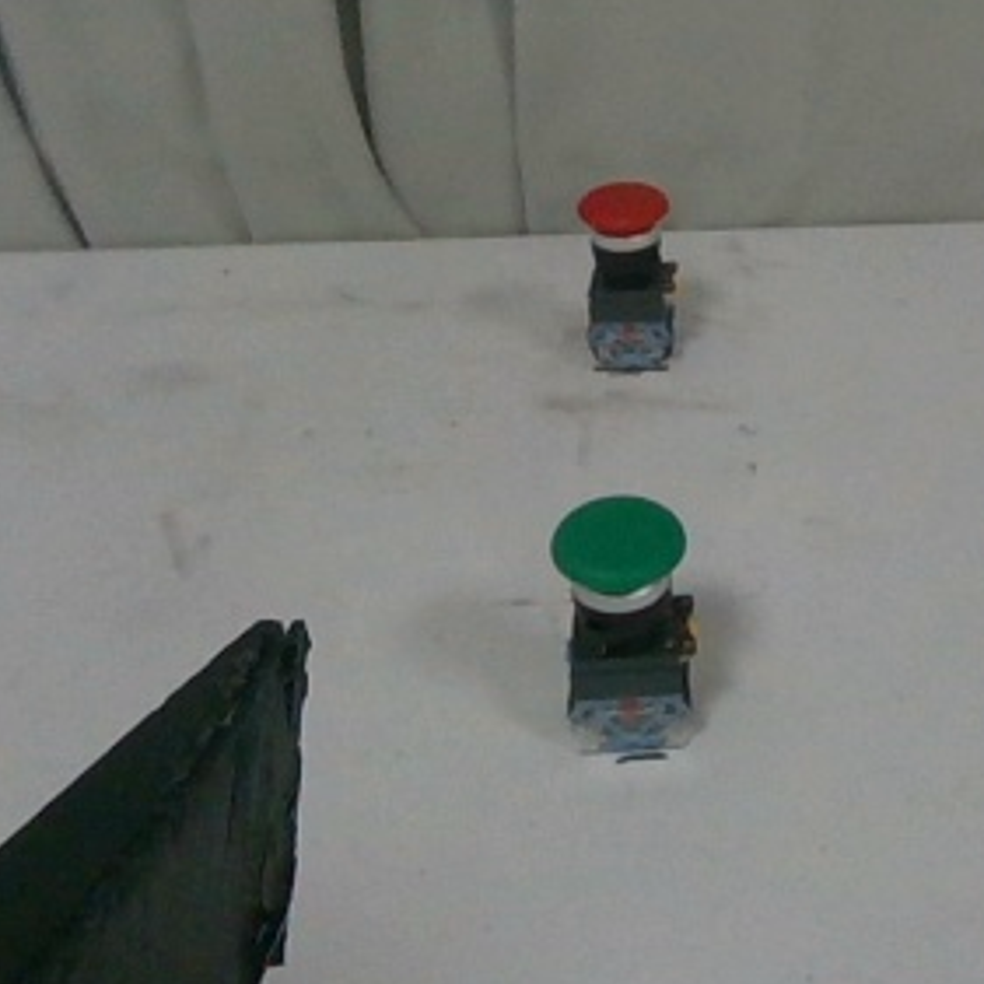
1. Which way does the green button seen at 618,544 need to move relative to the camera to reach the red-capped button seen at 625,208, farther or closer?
Farther
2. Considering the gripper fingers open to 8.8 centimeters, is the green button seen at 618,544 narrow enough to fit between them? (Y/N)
Y
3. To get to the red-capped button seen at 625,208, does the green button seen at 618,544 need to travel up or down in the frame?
Up
